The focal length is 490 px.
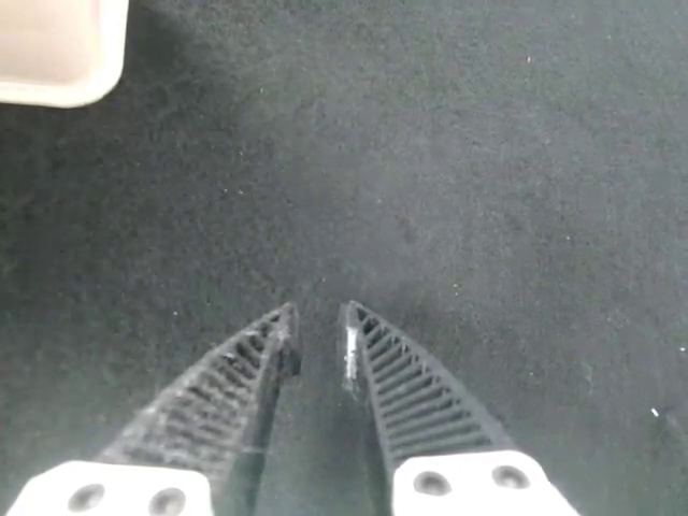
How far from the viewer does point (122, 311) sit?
15.1cm

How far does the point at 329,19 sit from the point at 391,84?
0.04 m

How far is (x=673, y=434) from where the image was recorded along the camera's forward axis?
0.18 m

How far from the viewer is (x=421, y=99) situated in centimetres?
19.4

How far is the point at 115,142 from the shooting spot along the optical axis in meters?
0.16

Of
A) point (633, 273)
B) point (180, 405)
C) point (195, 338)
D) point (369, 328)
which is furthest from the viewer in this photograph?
point (633, 273)

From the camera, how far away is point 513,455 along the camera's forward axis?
0.271 feet

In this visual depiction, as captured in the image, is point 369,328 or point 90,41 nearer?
point 369,328

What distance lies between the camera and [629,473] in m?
0.17

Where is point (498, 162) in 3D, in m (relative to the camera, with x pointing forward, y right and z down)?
(0.194, 0.064, -0.035)

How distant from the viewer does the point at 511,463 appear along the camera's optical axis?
0.265 feet

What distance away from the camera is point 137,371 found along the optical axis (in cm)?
14.7

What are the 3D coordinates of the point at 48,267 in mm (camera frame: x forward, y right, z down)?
(150, -88, 5)

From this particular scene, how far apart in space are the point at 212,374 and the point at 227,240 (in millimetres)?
72

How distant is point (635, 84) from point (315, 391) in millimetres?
196

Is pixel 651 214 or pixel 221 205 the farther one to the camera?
pixel 651 214

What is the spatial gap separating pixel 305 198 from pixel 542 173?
9.8 centimetres

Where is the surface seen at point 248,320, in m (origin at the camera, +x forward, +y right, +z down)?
(0.158, -0.029, 0.023)

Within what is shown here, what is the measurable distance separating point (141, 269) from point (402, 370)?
0.09 meters

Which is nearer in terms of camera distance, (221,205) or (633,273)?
(221,205)

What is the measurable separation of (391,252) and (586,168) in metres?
0.09

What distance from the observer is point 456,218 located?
184mm

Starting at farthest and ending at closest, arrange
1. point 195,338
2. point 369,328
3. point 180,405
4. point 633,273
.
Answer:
1. point 633,273
2. point 195,338
3. point 369,328
4. point 180,405
